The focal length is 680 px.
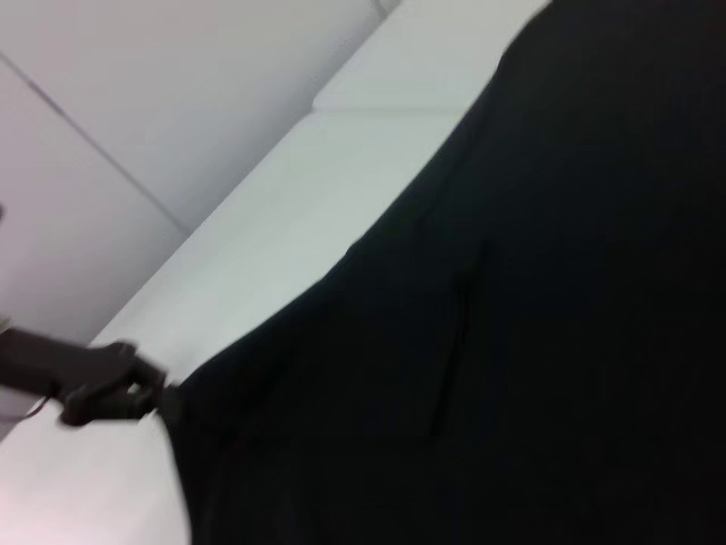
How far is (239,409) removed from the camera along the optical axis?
51.4 centimetres

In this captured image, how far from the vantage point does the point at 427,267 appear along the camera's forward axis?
492 mm

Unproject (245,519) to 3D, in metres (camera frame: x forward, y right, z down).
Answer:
(0.439, -0.079, 0.155)

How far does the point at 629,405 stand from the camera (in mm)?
335

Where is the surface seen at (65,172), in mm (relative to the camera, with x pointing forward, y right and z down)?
(773, -339, -114)

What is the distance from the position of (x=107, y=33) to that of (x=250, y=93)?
175mm

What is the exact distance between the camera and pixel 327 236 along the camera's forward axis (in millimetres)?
620

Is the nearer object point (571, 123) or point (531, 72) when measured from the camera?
point (571, 123)

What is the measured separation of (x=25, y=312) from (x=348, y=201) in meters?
0.421

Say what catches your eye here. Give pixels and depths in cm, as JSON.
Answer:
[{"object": "pale wall", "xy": [169, 90], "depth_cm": 80.4}]

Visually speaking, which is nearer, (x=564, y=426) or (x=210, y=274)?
(x=564, y=426)

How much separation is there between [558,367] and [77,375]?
328 millimetres

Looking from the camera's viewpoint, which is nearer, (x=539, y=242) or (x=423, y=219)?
(x=539, y=242)

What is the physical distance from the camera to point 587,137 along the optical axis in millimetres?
490

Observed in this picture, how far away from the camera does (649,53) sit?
1.686ft

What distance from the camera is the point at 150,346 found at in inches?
26.83

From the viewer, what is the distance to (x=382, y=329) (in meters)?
0.476

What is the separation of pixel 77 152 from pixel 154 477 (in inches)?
16.20
